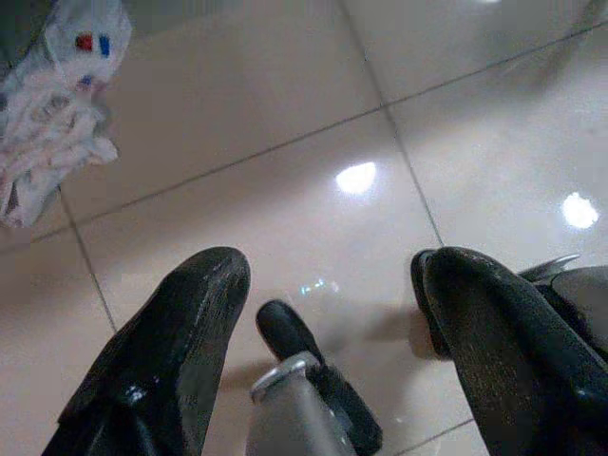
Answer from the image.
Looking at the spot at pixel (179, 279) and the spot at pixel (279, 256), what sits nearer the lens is the spot at pixel (179, 279).
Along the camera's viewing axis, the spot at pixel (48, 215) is 62.0cm out.
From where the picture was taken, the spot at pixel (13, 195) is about 58.3cm away.
